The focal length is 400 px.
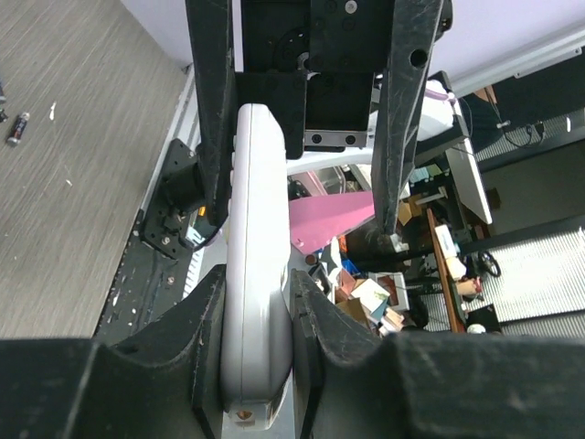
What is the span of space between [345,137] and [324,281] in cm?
73.6

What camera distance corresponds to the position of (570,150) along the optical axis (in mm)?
4467

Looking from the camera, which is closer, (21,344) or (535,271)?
(21,344)

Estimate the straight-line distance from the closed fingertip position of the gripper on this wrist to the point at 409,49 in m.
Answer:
0.116

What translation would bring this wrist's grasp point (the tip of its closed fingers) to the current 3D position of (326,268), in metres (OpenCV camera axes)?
(0.096, 0.101, 0.829)

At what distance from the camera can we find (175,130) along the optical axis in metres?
0.646

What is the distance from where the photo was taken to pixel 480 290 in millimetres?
2882

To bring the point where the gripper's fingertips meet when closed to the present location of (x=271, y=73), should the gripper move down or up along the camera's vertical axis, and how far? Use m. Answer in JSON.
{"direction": "up", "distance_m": 0.095}

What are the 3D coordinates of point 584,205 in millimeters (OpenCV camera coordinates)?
(2884, -141, 4100)

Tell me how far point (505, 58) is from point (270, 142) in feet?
2.493

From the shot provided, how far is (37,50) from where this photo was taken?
45.1 centimetres

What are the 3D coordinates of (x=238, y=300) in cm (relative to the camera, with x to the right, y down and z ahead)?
(-1.6, 2.3, 11.2)

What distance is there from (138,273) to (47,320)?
130mm

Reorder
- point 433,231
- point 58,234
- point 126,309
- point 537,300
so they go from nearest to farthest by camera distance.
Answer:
1. point 58,234
2. point 126,309
3. point 433,231
4. point 537,300

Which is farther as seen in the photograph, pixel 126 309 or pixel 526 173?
pixel 526 173

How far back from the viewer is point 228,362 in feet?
0.341

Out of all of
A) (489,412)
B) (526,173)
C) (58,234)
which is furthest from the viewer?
(526,173)

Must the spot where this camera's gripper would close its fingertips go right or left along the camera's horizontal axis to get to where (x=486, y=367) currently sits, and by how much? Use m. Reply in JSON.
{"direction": "right", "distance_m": 0.030}

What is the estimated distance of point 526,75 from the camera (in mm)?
868

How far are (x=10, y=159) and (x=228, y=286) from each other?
1.289 feet

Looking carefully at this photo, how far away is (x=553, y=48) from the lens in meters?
0.713

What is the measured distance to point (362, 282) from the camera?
287.1 centimetres

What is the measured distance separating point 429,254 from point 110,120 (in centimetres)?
326.0

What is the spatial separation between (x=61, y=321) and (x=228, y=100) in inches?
13.04

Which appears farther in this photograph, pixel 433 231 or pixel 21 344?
pixel 433 231

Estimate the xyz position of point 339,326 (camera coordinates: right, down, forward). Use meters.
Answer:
(0.010, 0.023, 0.084)

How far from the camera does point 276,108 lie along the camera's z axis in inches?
8.31
